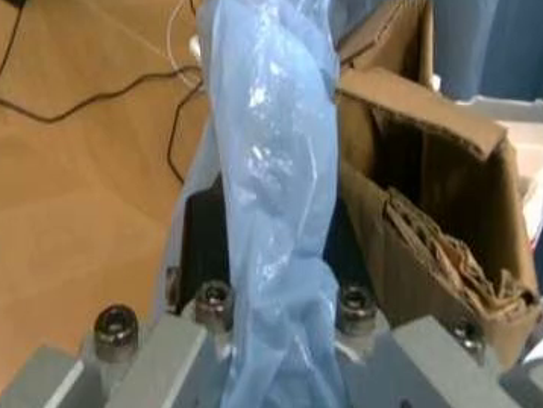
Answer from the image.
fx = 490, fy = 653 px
The photo places the surface at x=38, y=103 at a depth of 104 cm.
The camera is separated from the surface at x=20, y=329 by 84 cm.
The camera is separated from the surface at x=59, y=138 by 103 cm.
The estimated distance from the surface at x=38, y=103 to the surface at x=153, y=116 is 27 cm.
